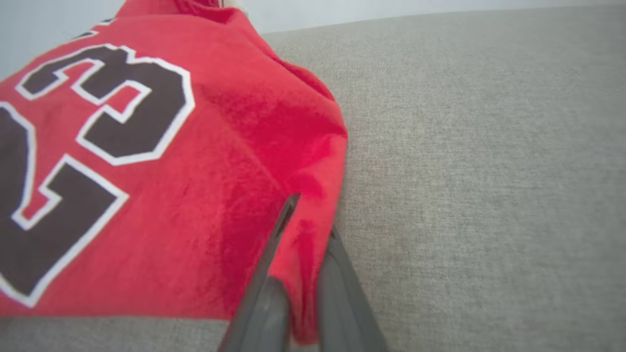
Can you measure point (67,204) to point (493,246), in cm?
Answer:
~16 centimeters
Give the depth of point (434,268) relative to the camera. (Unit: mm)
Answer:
~94 millimeters
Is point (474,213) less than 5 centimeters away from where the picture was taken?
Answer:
no
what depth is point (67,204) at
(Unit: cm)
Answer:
~8 centimeters
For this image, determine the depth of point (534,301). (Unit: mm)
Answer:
~82 millimeters
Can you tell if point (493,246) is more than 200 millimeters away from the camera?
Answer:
no
